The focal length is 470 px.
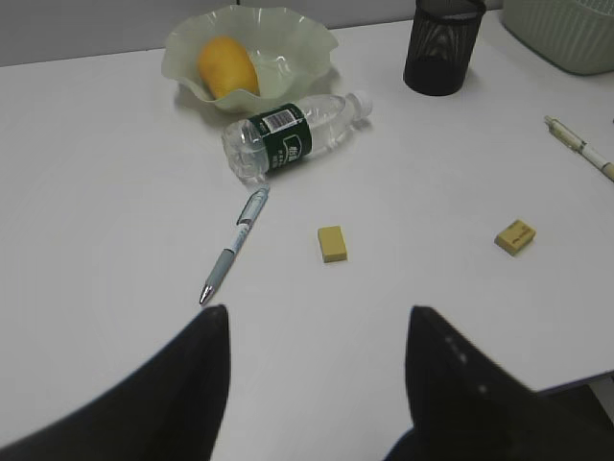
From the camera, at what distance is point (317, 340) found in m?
0.376

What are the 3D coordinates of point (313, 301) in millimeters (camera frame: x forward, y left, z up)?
(400, -6, -74)

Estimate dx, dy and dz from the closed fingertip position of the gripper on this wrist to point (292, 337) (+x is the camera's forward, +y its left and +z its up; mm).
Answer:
(257, 14, -67)

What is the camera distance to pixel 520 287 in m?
0.411

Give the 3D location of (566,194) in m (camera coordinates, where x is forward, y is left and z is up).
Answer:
(0.487, -0.265, 0.020)

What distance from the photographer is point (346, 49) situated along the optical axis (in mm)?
676

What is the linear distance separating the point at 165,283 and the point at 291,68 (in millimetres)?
355

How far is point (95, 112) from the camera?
0.572m

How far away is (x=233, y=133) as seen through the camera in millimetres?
474

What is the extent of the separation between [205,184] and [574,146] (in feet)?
1.335

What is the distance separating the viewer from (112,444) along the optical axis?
0.209 feet

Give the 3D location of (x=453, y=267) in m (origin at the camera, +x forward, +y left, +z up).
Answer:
(0.425, -0.132, -0.048)

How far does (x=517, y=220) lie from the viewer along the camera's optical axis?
449 millimetres

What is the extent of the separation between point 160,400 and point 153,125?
0.523 m

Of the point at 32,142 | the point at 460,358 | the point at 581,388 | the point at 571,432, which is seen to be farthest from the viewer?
the point at 32,142

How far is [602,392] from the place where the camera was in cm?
36.7

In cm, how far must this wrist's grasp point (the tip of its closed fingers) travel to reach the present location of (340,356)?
26.0

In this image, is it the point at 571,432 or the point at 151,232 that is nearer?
the point at 571,432

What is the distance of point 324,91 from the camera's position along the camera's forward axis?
60.5 centimetres

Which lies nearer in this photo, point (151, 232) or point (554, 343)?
point (554, 343)

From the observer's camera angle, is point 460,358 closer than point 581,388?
Yes

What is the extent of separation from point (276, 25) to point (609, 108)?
433mm

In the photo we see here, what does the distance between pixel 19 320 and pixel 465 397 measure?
404mm

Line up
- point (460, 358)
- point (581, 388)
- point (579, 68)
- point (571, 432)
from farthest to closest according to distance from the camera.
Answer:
1. point (579, 68)
2. point (581, 388)
3. point (460, 358)
4. point (571, 432)

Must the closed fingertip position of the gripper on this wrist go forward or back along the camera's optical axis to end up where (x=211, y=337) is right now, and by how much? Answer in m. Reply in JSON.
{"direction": "back", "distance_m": 0.020}

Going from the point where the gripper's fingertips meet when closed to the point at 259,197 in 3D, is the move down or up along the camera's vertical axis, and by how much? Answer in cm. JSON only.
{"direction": "up", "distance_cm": 4.8}

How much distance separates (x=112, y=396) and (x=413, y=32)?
22.79 inches
